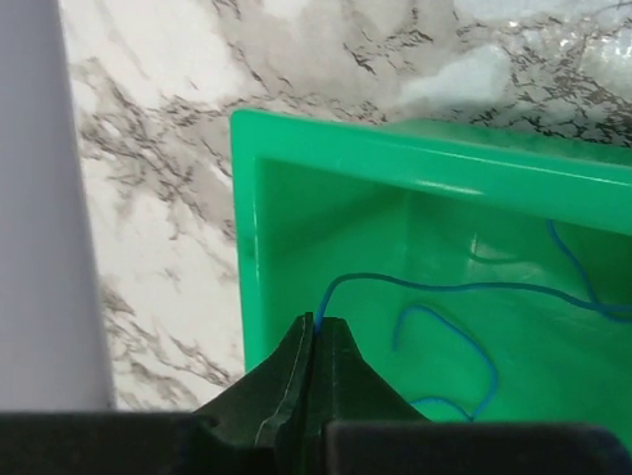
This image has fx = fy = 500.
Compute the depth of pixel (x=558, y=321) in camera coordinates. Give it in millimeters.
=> Roughly 165 millimeters
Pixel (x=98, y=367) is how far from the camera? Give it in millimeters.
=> Roughly 471 millimeters
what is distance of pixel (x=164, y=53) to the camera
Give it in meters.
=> Roughly 0.256 meters
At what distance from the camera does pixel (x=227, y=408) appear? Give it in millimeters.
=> Roughly 79 millimeters
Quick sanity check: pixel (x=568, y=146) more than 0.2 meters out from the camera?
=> No
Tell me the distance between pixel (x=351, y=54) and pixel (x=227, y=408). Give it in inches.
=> Roughly 5.9 inches
